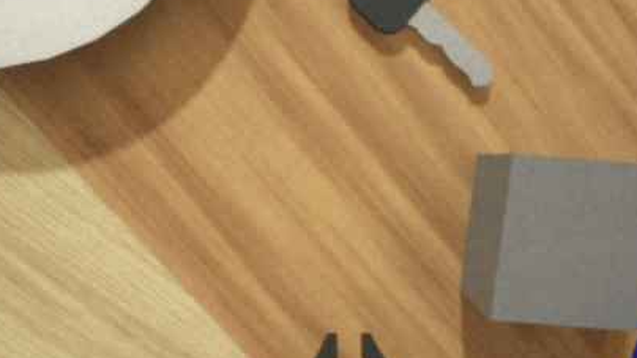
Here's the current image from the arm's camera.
The gap between the jaw tips and the key near x=412, y=10 is about 10.5 centimeters.
My fingers reach the block near x=566, y=240 once I move 5.8 centimeters to the right, 3.6 centimeters up and 1.4 centimeters back.
The end effector reaches pixel x=469, y=158 with its fingertips after moving 3.9 centimeters to the right, 5.8 centimeters up and 1.8 centimeters forward.
